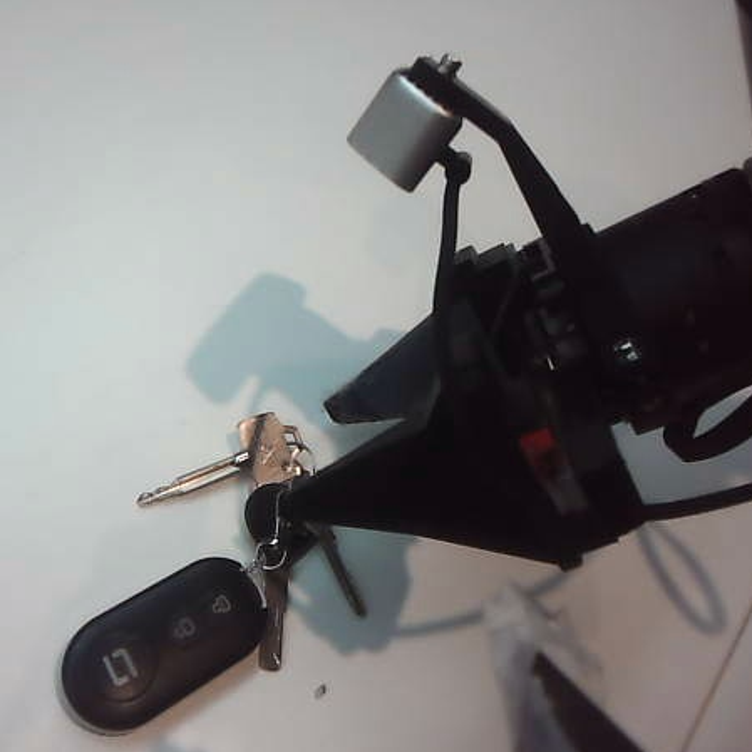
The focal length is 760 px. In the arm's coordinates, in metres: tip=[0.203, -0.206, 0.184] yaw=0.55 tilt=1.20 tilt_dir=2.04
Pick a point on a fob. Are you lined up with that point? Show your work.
Fob: pixel (169, 643)
Spot straight below the gripper: below the image
Gap right in the image ≈ 0.007 m
Gap up in the image ≈ 0.052 m
Image right, in the arm's axes = (cos(yaw), sin(yaw)) = (cos(0.55), sin(0.55)) = (0.853, 0.523)
Image up, in the arm's axes = (-sin(yaw), cos(yaw)) = (-0.523, 0.853)
Move = gap right × image right + gap up × image up = 0.007 × (0.853, 0.523) + 0.052 × (-0.523, 0.853) = (-0.021, 0.048) m
New position = tip + move = (0.203, -0.206) + (-0.021, 0.048) = (0.182, -0.158) m
Length of the move = √((-0.021)² + 0.048²) = 0.052 m
Lined up (within 0.02 m)? 0.052 ≥ 0.02, so no
